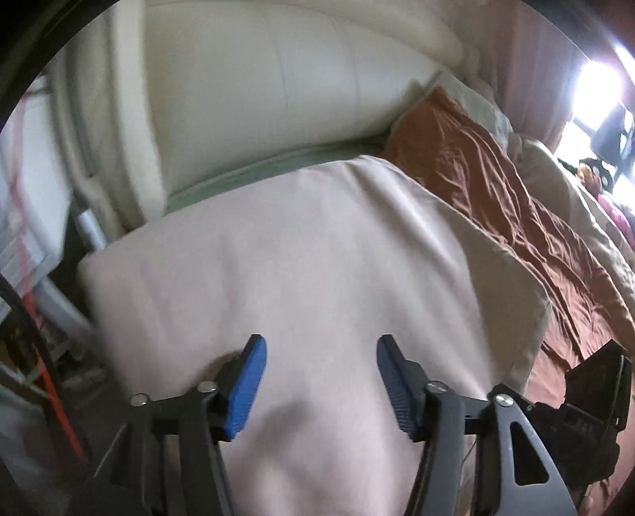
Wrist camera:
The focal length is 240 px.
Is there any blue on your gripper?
Yes, the inner side of the left finger is blue.
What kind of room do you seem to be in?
A bedroom
Compare the rumpled rust-brown cover located at column 516, row 222 with the cream padded headboard located at column 258, row 99: which one is closer to the camera?
cream padded headboard
From the camera's viewpoint, is the point located at column 298, row 258 closer in than the point at column 307, row 194?
yep
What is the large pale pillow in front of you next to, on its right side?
It is next to a rumpled rust-brown cover.
